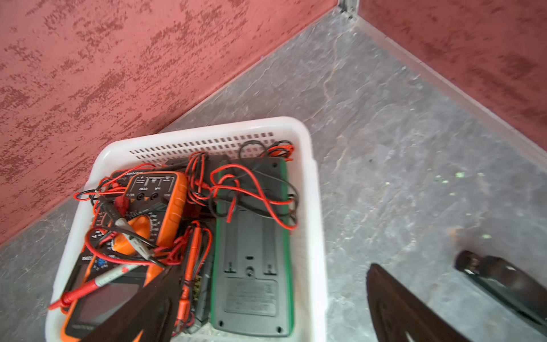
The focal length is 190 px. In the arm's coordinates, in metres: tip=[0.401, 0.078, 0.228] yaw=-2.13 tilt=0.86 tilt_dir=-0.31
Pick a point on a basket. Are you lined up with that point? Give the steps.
Basket: pixel (219, 139)
Going straight down, the gripper lands at: (302, 259)
Offset right in the picture ≈ -0.113 m
Offset up in the picture ≈ 0.150 m
Picture right, in the arm's axes = (cos(yaw), sin(yaw)) = (cos(-2.13), sin(-2.13)) = (-0.531, -0.848)
Picture up, in the arm's axes = (-sin(yaw), cos(yaw)) = (0.848, -0.531)
Move = offset right × picture right + offset up × picture up = -0.113 × (-0.531, -0.848) + 0.150 × (0.848, -0.531) = (0.187, 0.016) m
New position = tip + move = (0.401, 0.078) + (0.187, 0.016) = (0.588, 0.094) m
Distance to move = √(0.187² + 0.016²) = 0.188 m
Lined up (within 0.02 m)? 0.188 ≥ 0.02, so no
